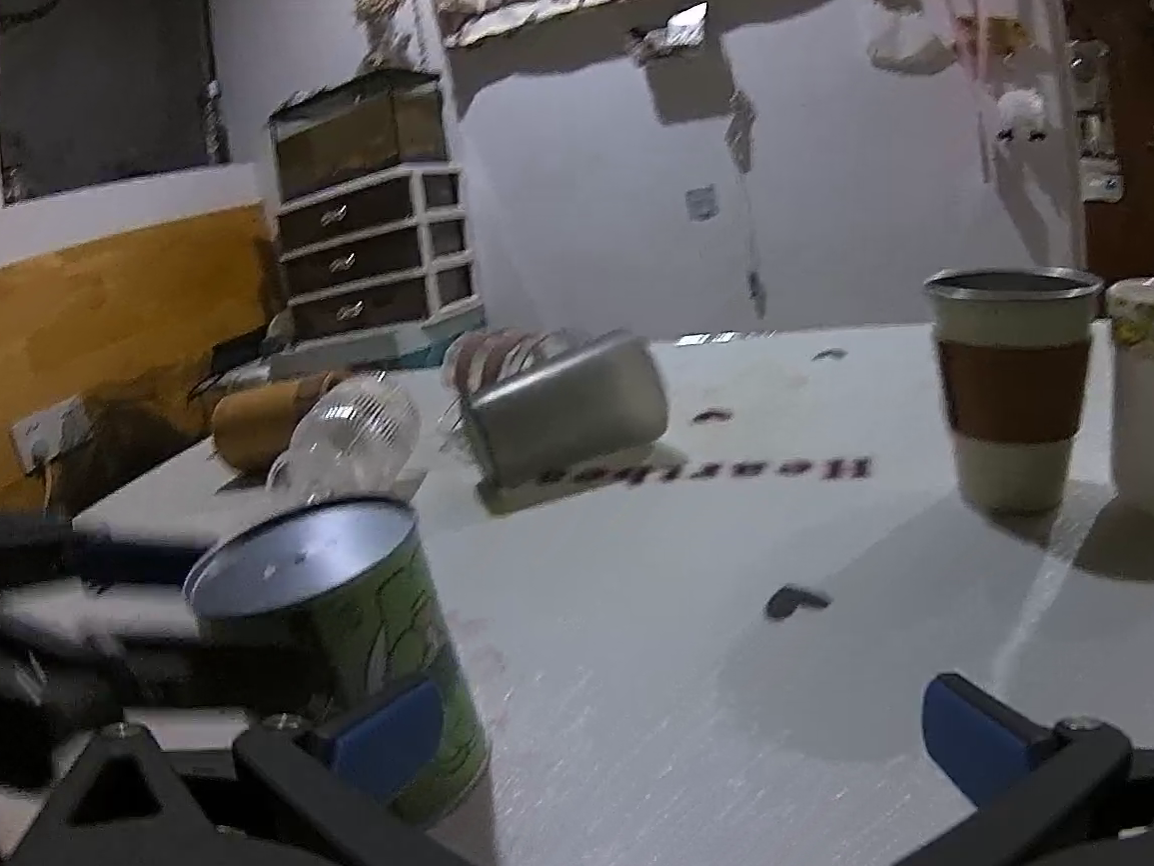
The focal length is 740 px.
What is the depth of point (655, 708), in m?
0.235
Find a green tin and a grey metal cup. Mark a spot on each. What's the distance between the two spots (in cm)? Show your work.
Green tin: at (336, 580), depth: about 16.4 cm
Grey metal cup: at (597, 400), depth: about 43.1 cm
Offset in the image plane: about 8.3 cm
Depth offset = 43.1 - 16.4 = 26.7 cm
Straight-line distance = sqrt(offset in the image plane^2 + depth offset^2) = sqrt(8.3^2 + 26.7^2) = 28.0 cm
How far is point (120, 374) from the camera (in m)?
1.075
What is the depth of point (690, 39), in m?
1.094
